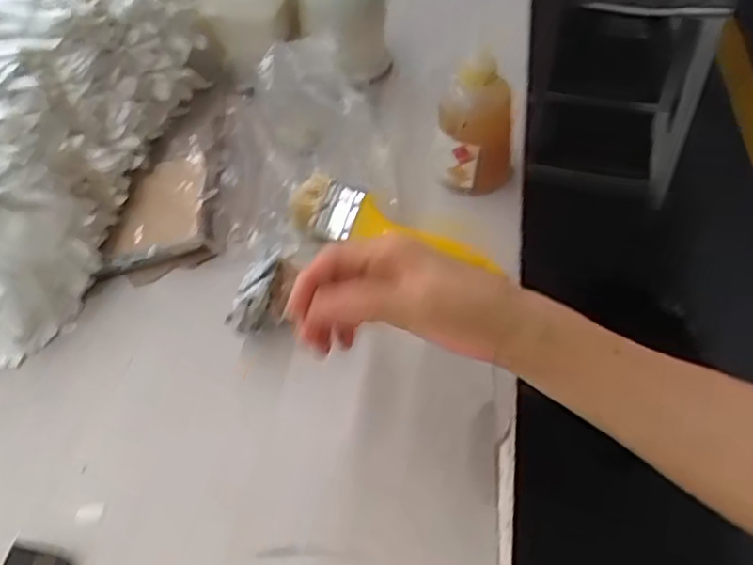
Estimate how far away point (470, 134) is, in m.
0.518
